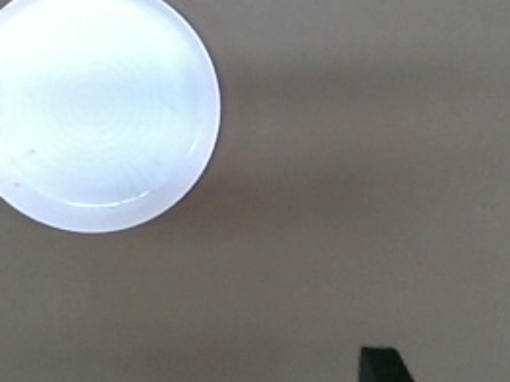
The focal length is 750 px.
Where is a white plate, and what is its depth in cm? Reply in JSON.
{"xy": [89, 99], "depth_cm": 54.6}
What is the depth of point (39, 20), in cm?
53.3
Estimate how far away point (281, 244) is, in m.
0.569
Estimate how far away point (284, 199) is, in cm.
56.4
